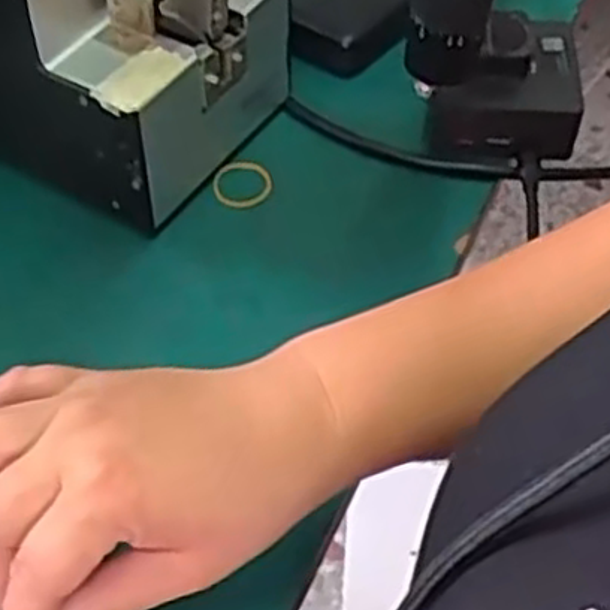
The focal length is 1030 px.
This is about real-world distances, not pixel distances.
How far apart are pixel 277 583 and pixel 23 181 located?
25.8 centimetres

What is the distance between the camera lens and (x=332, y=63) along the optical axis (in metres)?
0.57

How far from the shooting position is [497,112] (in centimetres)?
52.3

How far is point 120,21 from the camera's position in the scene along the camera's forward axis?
0.47m

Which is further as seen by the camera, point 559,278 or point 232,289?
point 232,289

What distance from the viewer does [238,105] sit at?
1.716 feet

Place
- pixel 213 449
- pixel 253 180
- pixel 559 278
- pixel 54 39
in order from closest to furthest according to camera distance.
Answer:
1. pixel 213 449
2. pixel 559 278
3. pixel 54 39
4. pixel 253 180

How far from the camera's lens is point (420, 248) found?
50.5 centimetres

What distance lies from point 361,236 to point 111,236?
123 millimetres

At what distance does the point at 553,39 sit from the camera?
556 mm

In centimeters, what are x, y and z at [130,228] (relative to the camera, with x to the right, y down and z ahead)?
(-8.5, -3.8, 49.8)

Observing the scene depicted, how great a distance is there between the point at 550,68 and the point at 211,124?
7.00 inches

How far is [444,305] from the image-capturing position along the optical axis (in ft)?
1.24

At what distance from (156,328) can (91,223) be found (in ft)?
0.25

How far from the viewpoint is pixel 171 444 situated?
32.2 centimetres

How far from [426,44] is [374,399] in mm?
199

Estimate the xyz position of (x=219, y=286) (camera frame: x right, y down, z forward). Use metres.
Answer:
(-0.040, -0.009, 0.480)

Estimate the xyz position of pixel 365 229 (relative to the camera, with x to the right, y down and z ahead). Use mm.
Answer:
(30, -38, 512)

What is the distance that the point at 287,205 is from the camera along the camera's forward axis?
517 mm

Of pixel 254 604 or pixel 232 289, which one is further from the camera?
pixel 232 289

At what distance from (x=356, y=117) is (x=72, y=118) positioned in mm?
169

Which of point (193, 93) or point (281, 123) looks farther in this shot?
point (281, 123)

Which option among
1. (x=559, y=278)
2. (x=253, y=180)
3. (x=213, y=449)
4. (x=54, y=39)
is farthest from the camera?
(x=253, y=180)
